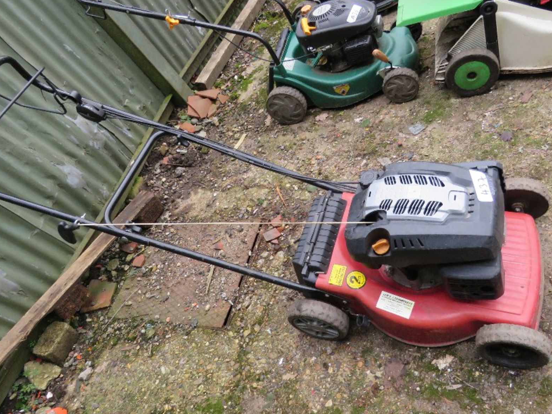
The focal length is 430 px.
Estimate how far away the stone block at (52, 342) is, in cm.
287.5
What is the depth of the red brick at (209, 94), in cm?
434.8
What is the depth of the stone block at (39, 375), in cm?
285.0
